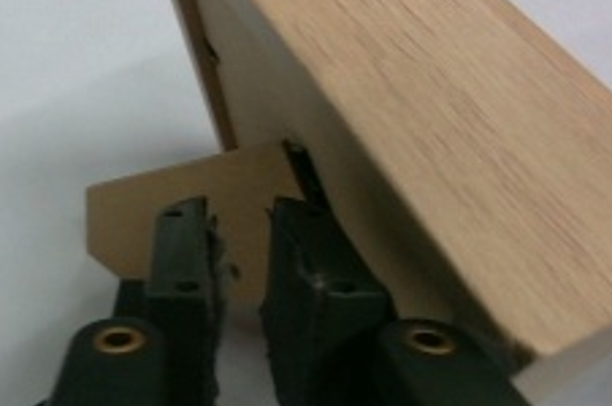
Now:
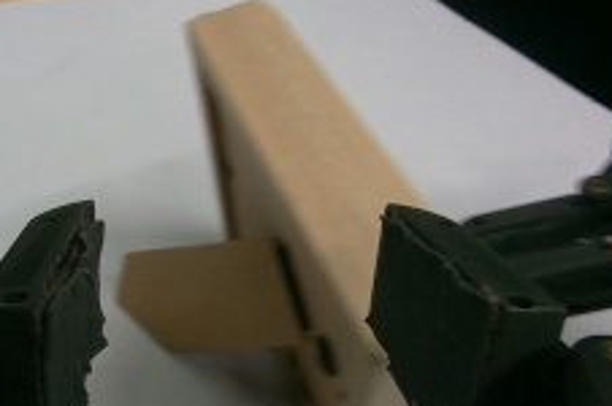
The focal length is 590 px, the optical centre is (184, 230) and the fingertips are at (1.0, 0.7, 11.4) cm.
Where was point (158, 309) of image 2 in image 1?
[136, 259]
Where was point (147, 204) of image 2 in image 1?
[114, 121]
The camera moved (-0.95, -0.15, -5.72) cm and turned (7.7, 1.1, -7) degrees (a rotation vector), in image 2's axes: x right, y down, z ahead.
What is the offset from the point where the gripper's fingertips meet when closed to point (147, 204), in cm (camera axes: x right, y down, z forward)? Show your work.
Match in image 1: (114, 121)
Lens distortion: small
Without the rotation = (114, 121) rotated by (-7.7, -1.1, 7) degrees = (113, 193)
Shift in x = 113 − 147 = -34 px
Pixels from centre = 113 − 184 = -71 px
Depth = (focal length × move right − pixels from centre × move ahead) / shift = (590 × (-0.95) − (-71) × (-5.72)) / (-34) = (-560.5 − 406.12) / (-34) = -966.62 / (-34) = 28.4 cm
Right of the camera = (x − centre x) × depth / focal length = (147 − 184) × 28.4 / 590 = -1.8 cm
Down from the camera = (y − centre y) × depth / focal length = (204 − 230) × 28.4 / 590 = -1.3 cm
From the fingertips = (right, down, depth) − fingertips = (-1.8, -1.3, 28.4) − (1.0, 0.7, 11.4) = (-2.8, -2.0, 17.0) cm
Is that point where the fingertips would close? no
